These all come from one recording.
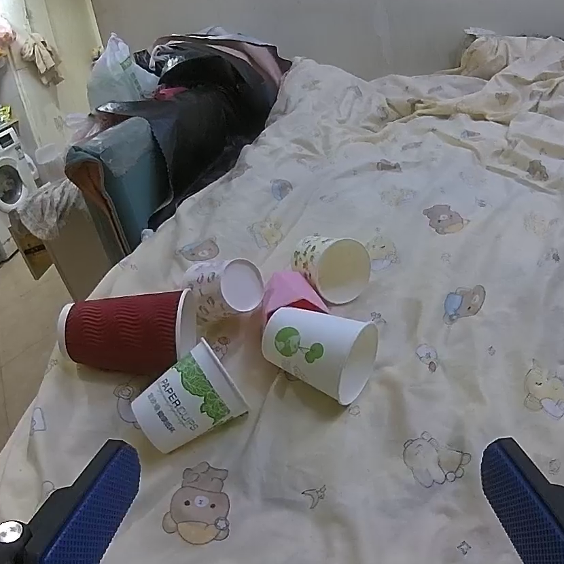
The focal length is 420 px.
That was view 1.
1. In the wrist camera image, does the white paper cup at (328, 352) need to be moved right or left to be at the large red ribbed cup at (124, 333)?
Left
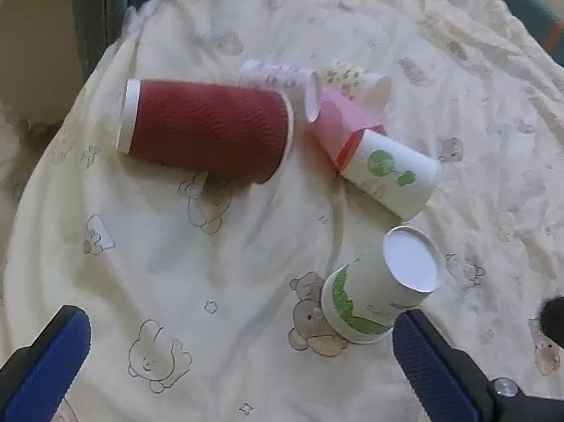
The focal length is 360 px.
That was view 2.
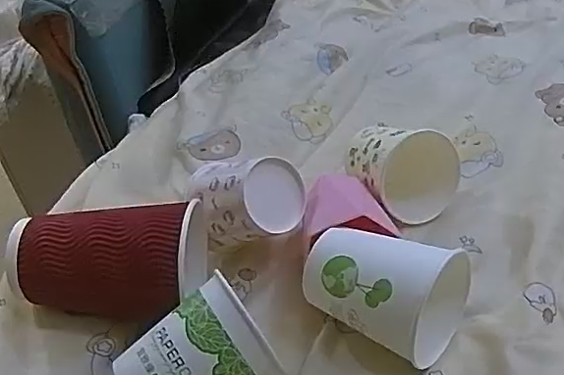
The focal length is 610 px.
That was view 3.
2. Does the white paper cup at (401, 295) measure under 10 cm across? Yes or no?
Yes
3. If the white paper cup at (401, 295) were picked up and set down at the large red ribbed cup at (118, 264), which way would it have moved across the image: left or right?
Left
